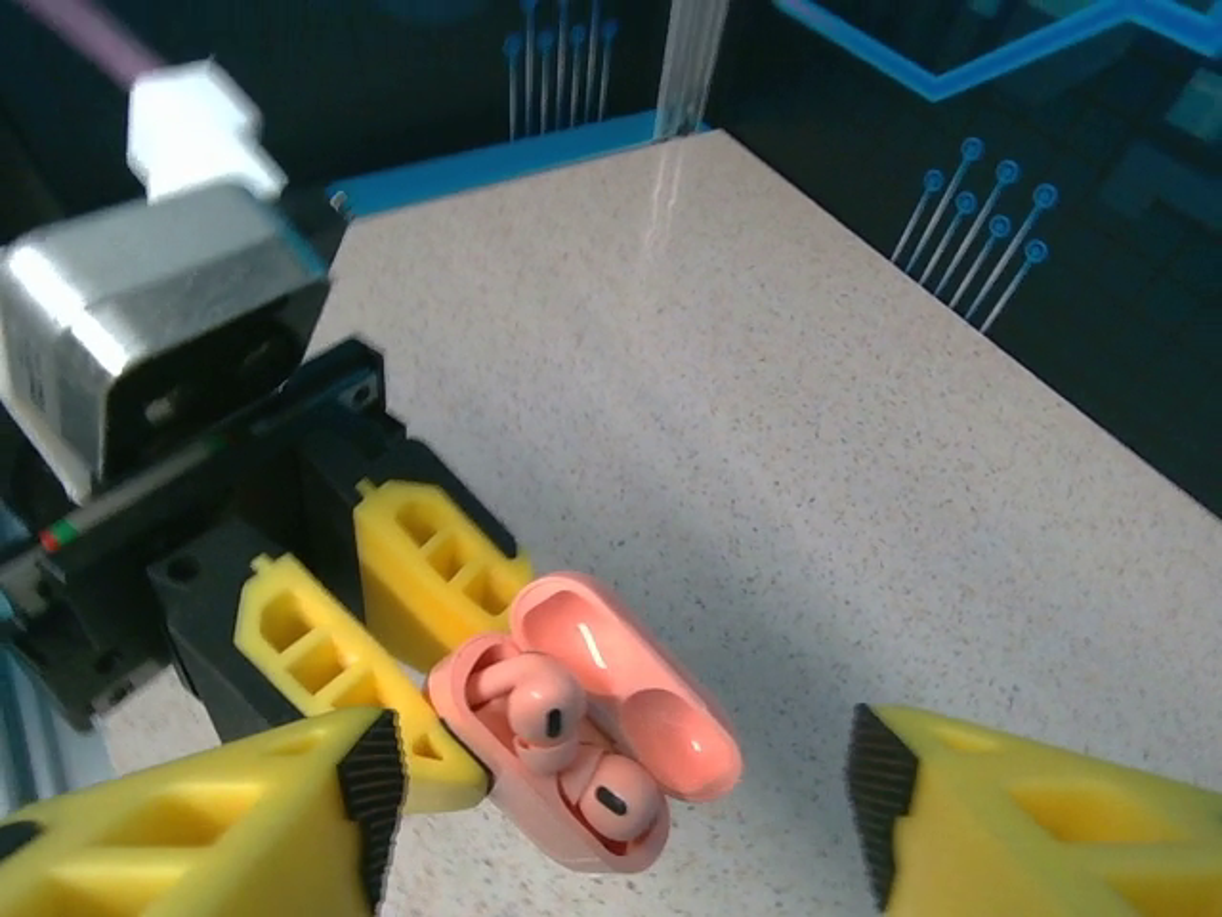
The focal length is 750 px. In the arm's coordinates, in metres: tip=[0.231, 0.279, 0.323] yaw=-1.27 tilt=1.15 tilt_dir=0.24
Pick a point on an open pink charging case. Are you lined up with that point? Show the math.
Open pink charging case: at (631, 717)
Spot straight below the gripper: (579, 868)
Offset right in the picture ≈ 0.009 m
Offset up in the picture ≈ 0.025 m
Picture right, in the arm's axes = (cos(yaw), sin(yaw)) = (cos(-1.27), sin(-1.27)) = (0.296, -0.955)
Picture up, in the arm's axes = (-sin(yaw), cos(yaw)) = (0.955, 0.296)
Move = offset right · picture right + offset up · picture up = 0.009 · (0.296, -0.955) + 0.025 · (0.955, 0.296) = (0.027, -0.001) m
Goal = tip + move = (0.231, 0.279) + (0.027, -0.001) = (0.258, 0.278) m
Distance to move = √(0.027² + (-0.001)²) = 0.027 m
Lined up (within 0.02 m)? 0.027 ≥ 0.02, so no
